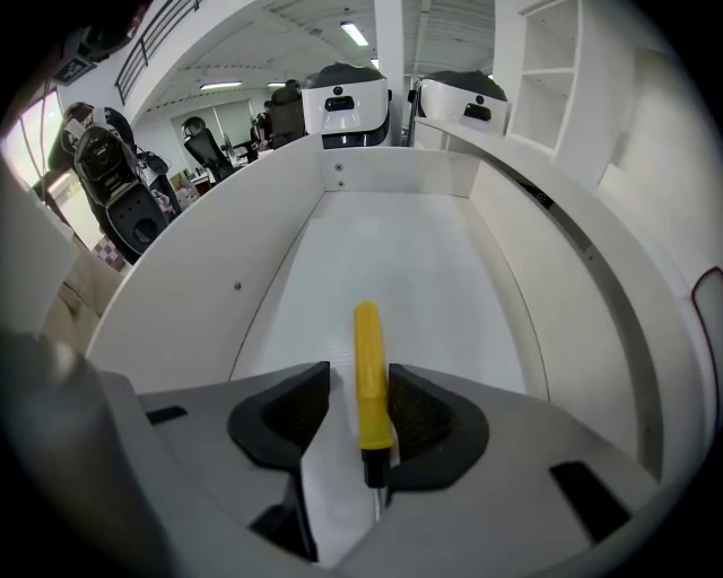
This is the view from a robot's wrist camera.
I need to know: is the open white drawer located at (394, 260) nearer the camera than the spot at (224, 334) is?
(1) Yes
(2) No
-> (2) No
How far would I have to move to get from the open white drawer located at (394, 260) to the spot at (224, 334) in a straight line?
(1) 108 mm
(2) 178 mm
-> (2) 178 mm
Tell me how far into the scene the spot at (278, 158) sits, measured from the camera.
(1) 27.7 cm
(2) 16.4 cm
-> (2) 16.4 cm
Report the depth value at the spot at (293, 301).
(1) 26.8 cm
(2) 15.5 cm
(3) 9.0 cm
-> (2) 15.5 cm
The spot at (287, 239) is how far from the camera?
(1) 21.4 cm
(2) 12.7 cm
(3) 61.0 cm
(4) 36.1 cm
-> (1) 21.4 cm
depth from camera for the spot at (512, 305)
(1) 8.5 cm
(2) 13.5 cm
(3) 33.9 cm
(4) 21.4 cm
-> (2) 13.5 cm
